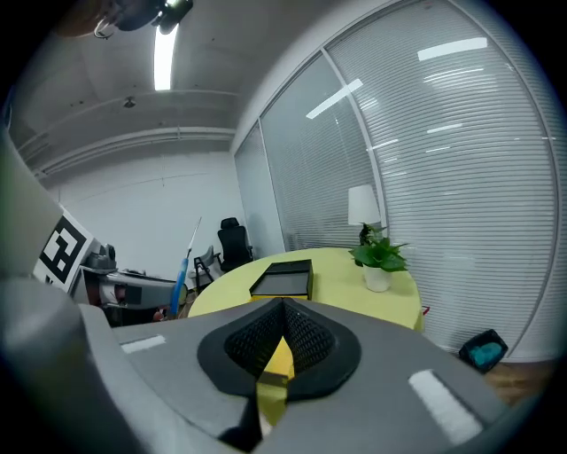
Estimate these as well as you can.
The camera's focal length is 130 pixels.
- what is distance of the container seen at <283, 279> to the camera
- 19.5 inches
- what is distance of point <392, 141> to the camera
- 21.3 inches
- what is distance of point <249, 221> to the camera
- 89.4 inches
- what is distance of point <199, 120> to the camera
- 75.0 inches
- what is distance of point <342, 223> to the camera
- 37.0 inches
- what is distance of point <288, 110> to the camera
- 41.8 inches
